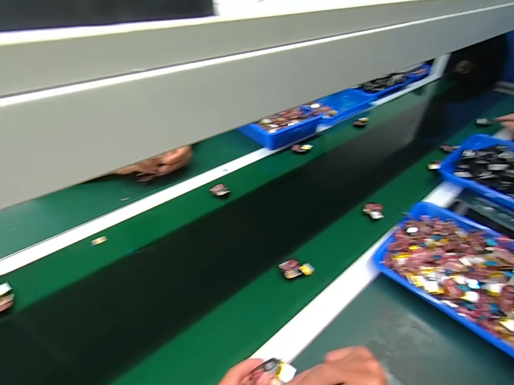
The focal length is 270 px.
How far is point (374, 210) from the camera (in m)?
0.62
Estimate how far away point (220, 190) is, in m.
0.68
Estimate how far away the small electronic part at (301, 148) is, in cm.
85.0
